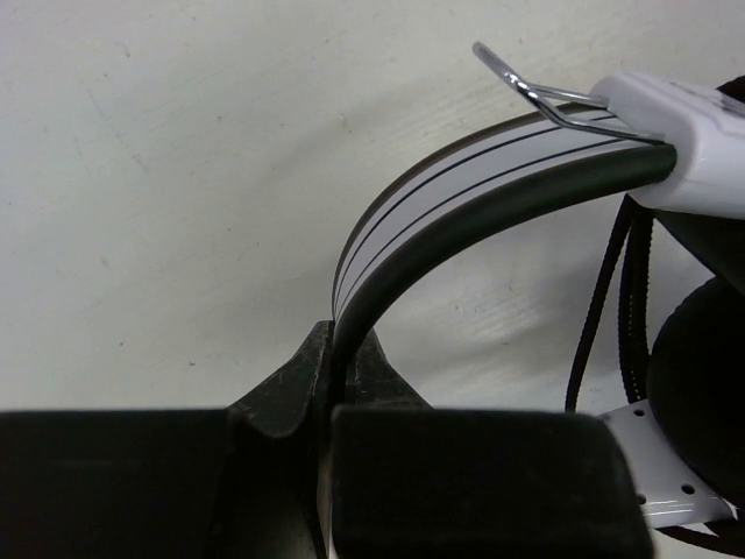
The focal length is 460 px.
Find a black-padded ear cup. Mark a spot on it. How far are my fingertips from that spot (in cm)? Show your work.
Where the fingertips would meet: pixel (347, 335), depth ≈ 14.9 cm
Black-padded ear cup: pixel (696, 363), depth ≈ 16.8 cm
Ahead = object depth - fingertip depth = 16.8 - 14.9 = 1.9 cm
Right of the fingertips ≈ 12.9 cm
Down from the fingertips ≈ 1.3 cm
Total distance = sqrt(ahead^2 + right^2 + down^2) = sqrt(1.9^2 + 12.9^2 + 1.3^2) = 13.1 cm
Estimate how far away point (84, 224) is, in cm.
27.6
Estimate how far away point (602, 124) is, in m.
0.091
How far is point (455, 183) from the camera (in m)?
0.103
